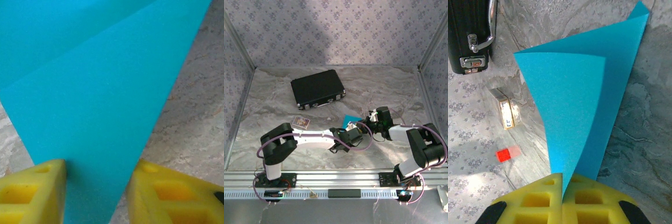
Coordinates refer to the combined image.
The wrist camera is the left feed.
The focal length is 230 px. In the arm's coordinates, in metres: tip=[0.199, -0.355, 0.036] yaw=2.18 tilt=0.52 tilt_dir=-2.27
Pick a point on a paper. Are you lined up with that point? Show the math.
Paper: at (88, 63)
Spot straight below the gripper: (93, 171)
Offset right in the image ≈ 0.000 m
Offset up in the image ≈ 0.044 m
Image right, in the arm's axes = (cos(yaw), sin(yaw)) = (cos(2.18), sin(2.18)) = (-0.572, 0.820)
Image up, in the arm's axes = (-sin(yaw), cos(yaw)) = (-0.820, -0.572)
Move = offset right * image right + offset up * image up = 0.000 * (-0.572, 0.820) + 0.044 * (-0.820, -0.572) = (-0.036, -0.025) m
Goal = tip + move = (0.199, -0.355) + (-0.036, -0.025) = (0.163, -0.380) m
Length of the move = sqrt((-0.036)^2 + (-0.025)^2) = 0.044 m
Lined up (within 0.02 m)? 0.044 >= 0.02, so no
